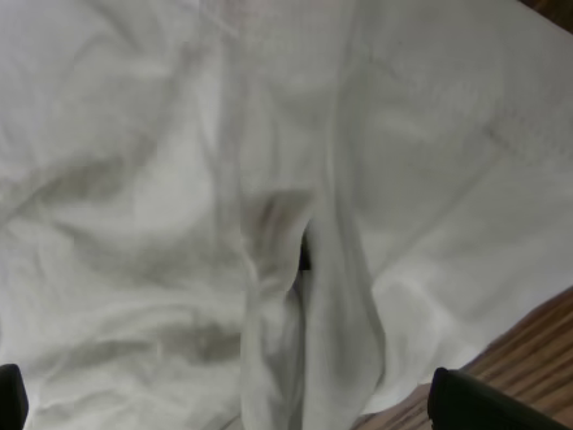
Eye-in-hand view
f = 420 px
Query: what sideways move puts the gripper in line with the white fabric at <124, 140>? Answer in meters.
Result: 0.039m left
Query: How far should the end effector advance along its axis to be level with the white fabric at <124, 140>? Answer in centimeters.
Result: 7.3cm
